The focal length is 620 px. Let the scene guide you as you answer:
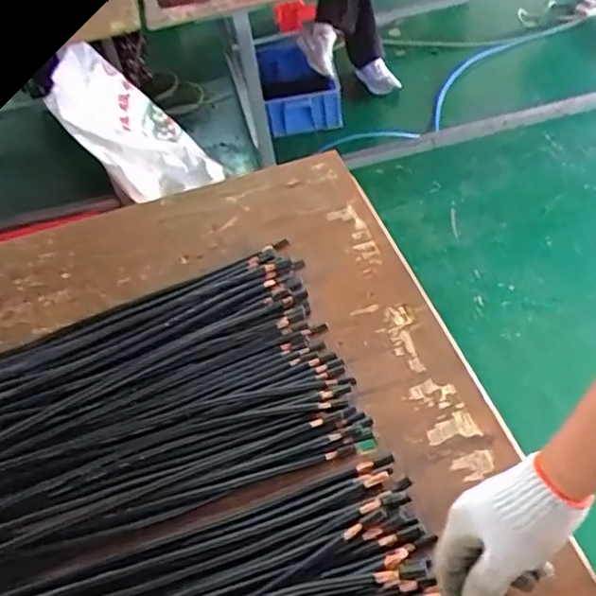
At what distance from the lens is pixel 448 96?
2.643 m

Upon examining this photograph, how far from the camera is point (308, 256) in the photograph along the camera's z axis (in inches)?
35.70

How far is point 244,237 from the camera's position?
0.938 metres

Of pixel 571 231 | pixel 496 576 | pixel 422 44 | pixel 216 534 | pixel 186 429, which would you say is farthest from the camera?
pixel 422 44

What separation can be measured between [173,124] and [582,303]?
1.326m

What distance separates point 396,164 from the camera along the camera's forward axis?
2.177 meters

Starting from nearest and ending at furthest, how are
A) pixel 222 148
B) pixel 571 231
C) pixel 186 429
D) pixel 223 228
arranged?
pixel 186 429, pixel 223 228, pixel 571 231, pixel 222 148

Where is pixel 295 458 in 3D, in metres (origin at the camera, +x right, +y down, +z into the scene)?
(-0.003, 0.175, 0.678)

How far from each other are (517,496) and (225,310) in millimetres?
447

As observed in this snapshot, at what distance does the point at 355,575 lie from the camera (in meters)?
0.576

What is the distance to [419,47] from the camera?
260.6cm

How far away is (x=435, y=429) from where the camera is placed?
0.695 meters

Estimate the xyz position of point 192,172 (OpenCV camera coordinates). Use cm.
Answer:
(-33.5, -39.8, 197.4)

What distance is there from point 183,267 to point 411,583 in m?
0.520

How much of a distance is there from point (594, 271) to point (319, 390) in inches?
57.97

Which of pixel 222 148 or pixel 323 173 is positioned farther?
pixel 222 148

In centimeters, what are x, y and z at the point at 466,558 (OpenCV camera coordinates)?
(14.1, 21.8, 52.0)

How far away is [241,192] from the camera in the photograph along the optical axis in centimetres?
100.6

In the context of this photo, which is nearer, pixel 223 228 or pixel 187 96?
pixel 223 228

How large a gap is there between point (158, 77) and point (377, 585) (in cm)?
195.5

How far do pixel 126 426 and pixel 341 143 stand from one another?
5.025 feet

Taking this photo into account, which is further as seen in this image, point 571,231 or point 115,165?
point 571,231

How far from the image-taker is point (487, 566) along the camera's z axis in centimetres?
49.3
